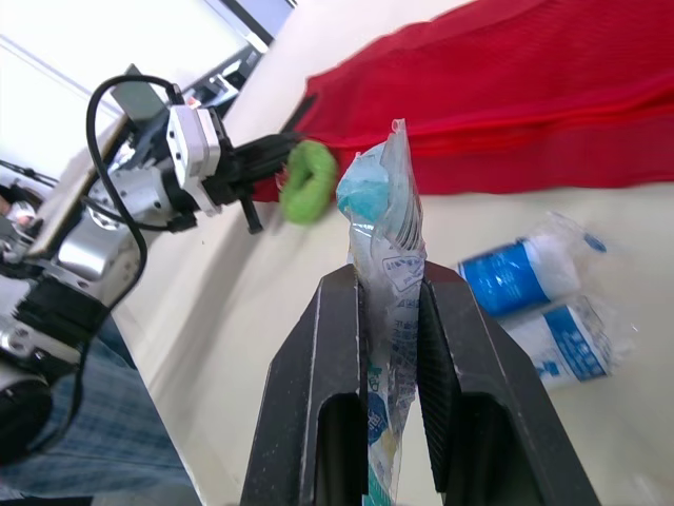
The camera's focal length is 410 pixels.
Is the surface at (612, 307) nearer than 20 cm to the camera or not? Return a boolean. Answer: True
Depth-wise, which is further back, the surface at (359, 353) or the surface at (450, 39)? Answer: surface at (450, 39)
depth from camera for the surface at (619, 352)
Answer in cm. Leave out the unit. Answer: 15.2
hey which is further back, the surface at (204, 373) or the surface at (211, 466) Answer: surface at (204, 373)
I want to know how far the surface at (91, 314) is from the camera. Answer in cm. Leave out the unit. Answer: 32.1
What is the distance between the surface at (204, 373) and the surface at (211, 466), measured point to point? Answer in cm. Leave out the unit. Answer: 7.9
